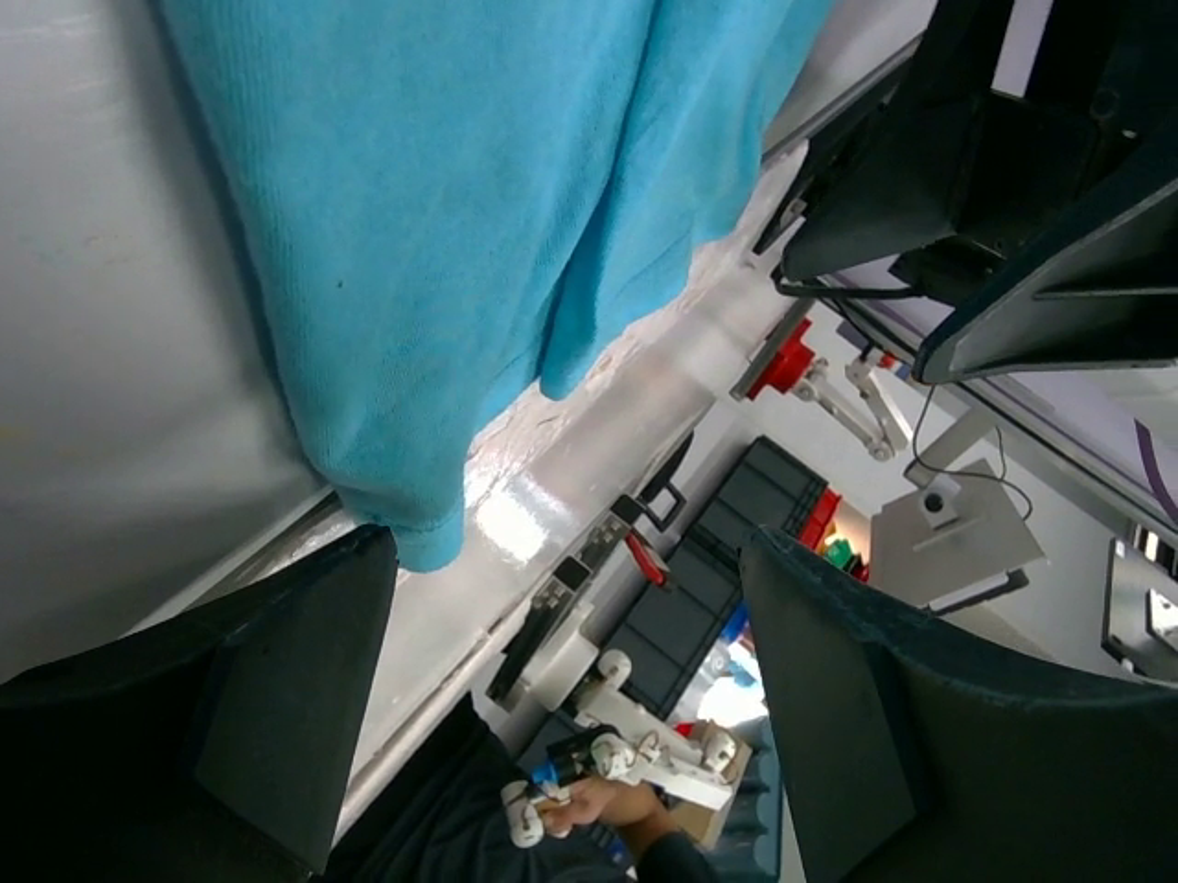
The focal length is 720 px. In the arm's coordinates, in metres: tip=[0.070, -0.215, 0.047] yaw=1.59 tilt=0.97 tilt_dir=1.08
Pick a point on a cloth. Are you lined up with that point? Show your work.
Cloth: at (475, 184)
Spot straight below the gripper: (463, 450)
Offset right in the picture ≈ 0.030 m
Offset up in the picture ≈ 0.050 m
Picture right, in the arm's axes = (cos(yaw), sin(yaw)) = (cos(1.59), sin(1.59)) = (-0.019, 1.000)
Picture up, in the arm's axes = (-sin(yaw), cos(yaw)) = (-1.000, -0.019)
Move = offset right * picture right + offset up * picture up = 0.030 * (-0.019, 1.000) + 0.050 * (-1.000, -0.019) = (-0.051, 0.029) m
Target = tip + move = (0.070, -0.215) + (-0.051, 0.029) = (0.019, -0.186) m
Distance to move = sqrt((-0.051)^2 + 0.029^2) = 0.059 m
Lined up (within 0.02 m)? 0.059 >= 0.02, so no
